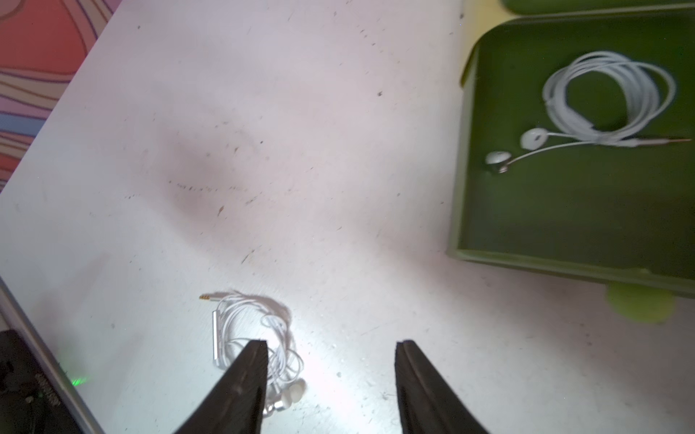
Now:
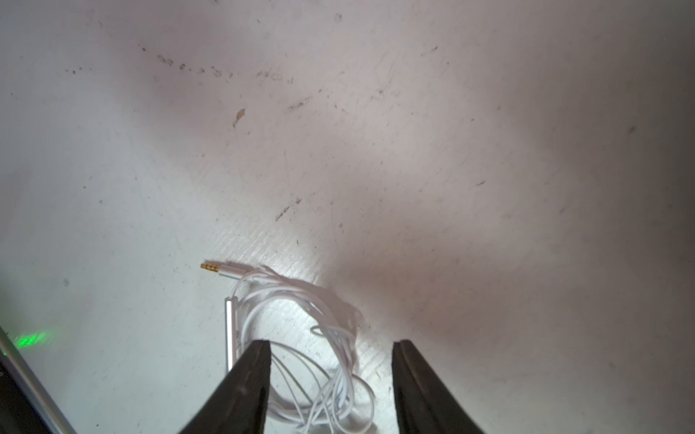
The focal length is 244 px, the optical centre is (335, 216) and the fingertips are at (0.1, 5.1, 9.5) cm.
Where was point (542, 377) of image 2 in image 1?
[384, 327]
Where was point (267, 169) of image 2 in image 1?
[236, 236]
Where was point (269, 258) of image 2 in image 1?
[238, 286]
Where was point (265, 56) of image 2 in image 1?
[233, 179]
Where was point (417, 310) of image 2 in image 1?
[318, 301]
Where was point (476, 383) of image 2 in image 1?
[354, 338]
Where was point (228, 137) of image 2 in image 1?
[215, 222]
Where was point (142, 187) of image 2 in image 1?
[166, 256]
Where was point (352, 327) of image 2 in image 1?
[286, 319]
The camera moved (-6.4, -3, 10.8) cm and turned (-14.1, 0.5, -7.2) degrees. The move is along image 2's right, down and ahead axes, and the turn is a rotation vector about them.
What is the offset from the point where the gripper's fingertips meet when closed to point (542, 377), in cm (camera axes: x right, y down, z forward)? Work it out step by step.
In image 1: (384, 327)
Lens distortion: small
With the camera's turn undone = (384, 327) rotated by (14.1, -0.5, 7.2) degrees = (369, 265)
Parallax in x = 369 - 542 = -173 px
Pixels from centre = 369 - 335 = 34 px
Depth = (focal length · move right - pixels from centre · move ahead) / parallax = (244 · (-6.4) - 34 · 10.8) / (-173) = (-1561.6 - 367.2) / (-173) = -1928.8 / (-173) = 11.1 cm
Right of the camera ≈ 9.4 cm
Down from the camera ≈ 6.8 cm
Offset = (right, down, depth) - fingertips = (9.4, 6.8, 11.1) - (0.1, 5.1, 9.5) = (9.3, 1.7, 1.6) cm
If I closed now, would that point be between the fingertips? no
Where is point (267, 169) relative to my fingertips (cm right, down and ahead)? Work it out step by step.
In image 1: (236, 236)
Lens distortion: small
With the camera's turn undone = (236, 236) rotated by (14.1, -0.5, 7.2) degrees = (234, 163)
Parallax in x = 234 - 267 = -33 px
Pixels from centre = 234 - 335 = -101 px
Depth = (focal length · move right - pixels from centre · move ahead) / parallax = (244 · (-6.4) - (-101) · 10.8) / (-33) = (-1561.6 - (-1090.8)) / (-33) = -470.8 / (-33) = 14.3 cm
Right of the camera ≈ -4.0 cm
Down from the camera ≈ -2.5 cm
Offset = (right, down, depth) - fingertips = (-4.0, -2.5, 14.3) - (0.1, 5.1, 9.5) = (-4.1, -7.6, 4.8) cm
If I closed now, would that point be between the fingertips? no
